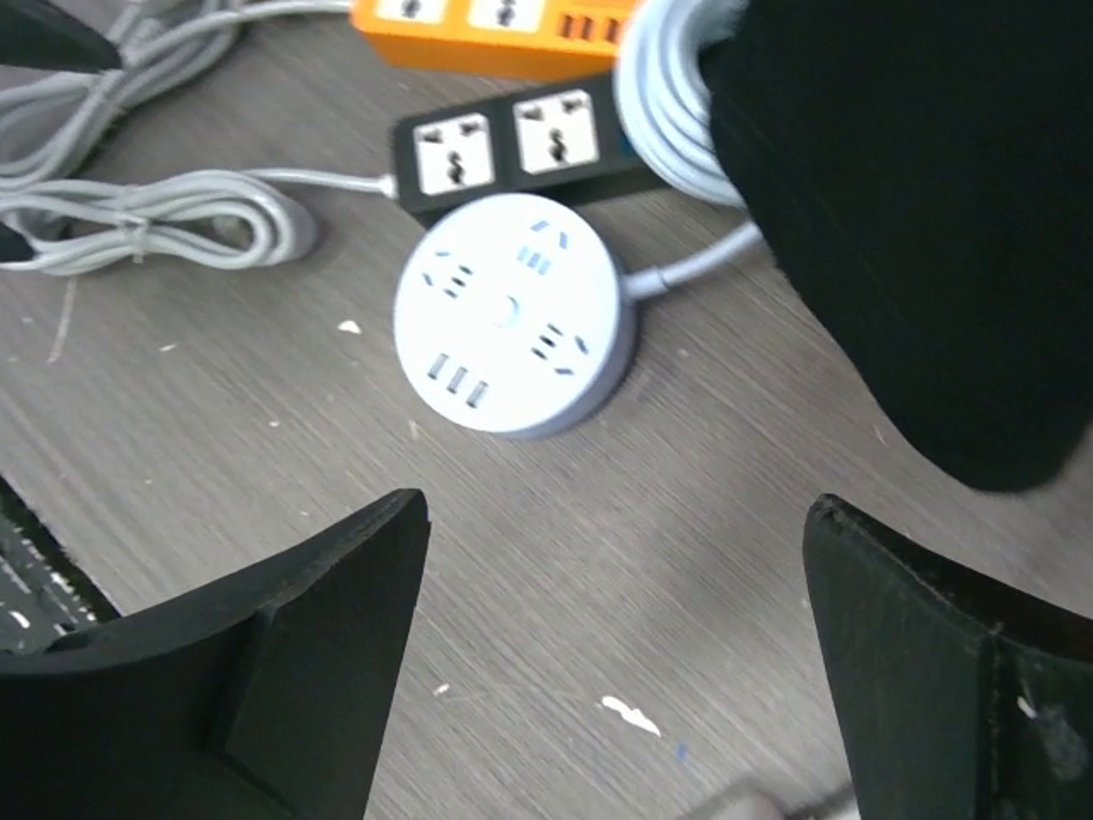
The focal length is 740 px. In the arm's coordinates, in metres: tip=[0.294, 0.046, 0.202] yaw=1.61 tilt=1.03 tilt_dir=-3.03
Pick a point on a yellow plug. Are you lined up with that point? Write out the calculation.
Yellow plug: pixel (545, 41)
Spot straight below the gripper: (672, 522)
Offset right in the picture ≈ -0.052 m
Offset up in the picture ≈ 0.220 m
Picture right, in the arm's axes = (cos(yaw), sin(yaw)) = (cos(1.61), sin(1.61)) = (-0.039, 0.999)
Picture up, in the arm's axes = (-sin(yaw), cos(yaw)) = (-0.999, -0.039)
Move = offset right × picture right + offset up × picture up = -0.052 × (-0.039, 0.999) + 0.220 × (-0.999, -0.039) = (-0.218, -0.061) m
Goal = tip + move = (0.294, 0.046) + (-0.218, -0.061) = (0.076, -0.015) m
Length of the move = √((-0.218)² + (-0.061)²) = 0.226 m
Lined up (within 0.02 m)? 0.226 ≥ 0.02, so no
